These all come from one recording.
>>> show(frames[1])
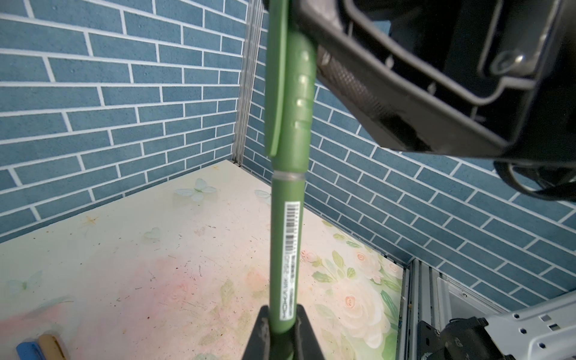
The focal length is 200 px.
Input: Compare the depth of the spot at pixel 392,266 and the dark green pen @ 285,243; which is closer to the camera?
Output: The dark green pen @ 285,243.
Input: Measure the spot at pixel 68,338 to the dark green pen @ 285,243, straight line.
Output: 17.1 in.
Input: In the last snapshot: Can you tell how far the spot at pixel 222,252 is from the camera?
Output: 18.8 in.
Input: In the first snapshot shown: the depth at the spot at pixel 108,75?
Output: 15.7 in.
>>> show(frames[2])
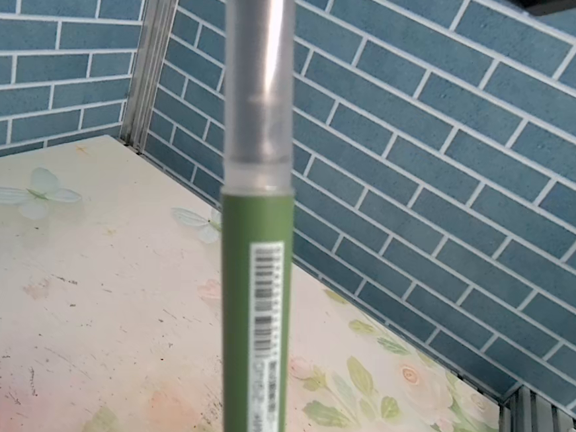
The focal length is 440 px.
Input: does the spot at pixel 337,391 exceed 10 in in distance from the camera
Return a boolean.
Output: True
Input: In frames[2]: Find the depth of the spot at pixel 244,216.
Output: 2.7 in.
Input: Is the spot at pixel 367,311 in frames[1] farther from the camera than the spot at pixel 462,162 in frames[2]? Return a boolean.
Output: False
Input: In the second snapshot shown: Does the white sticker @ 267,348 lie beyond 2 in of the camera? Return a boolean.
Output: True
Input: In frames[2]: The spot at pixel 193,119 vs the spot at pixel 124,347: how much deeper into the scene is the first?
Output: 13.1 in.
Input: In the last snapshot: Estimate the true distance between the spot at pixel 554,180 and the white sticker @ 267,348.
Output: 23.3 in.
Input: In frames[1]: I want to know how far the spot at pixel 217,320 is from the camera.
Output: 14.5 in.
